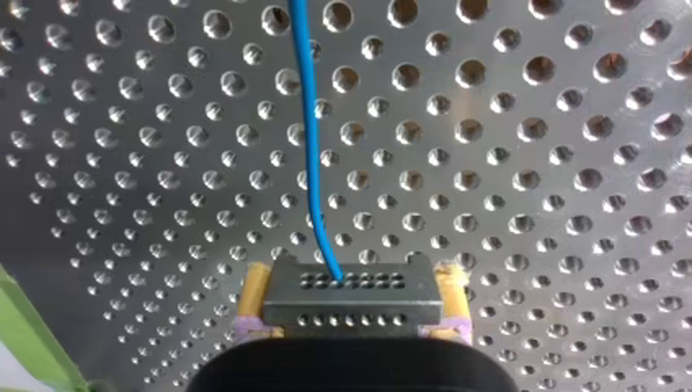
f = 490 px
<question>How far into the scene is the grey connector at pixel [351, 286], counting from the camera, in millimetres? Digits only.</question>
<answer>113</answer>
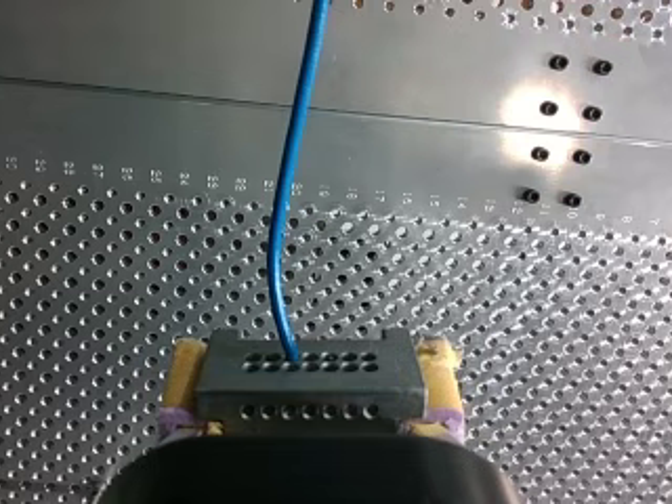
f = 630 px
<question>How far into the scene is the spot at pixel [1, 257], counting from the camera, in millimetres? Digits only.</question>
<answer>450</answer>
